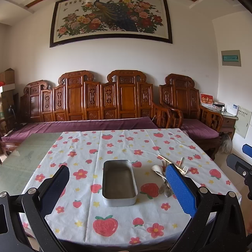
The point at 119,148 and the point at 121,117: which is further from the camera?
point at 121,117
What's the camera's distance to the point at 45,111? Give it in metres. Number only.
1.46
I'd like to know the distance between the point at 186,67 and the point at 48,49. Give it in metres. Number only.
2.14
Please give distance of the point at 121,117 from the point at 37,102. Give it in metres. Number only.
1.33
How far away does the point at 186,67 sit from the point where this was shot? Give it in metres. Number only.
1.53
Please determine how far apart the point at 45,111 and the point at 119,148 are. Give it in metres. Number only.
1.41
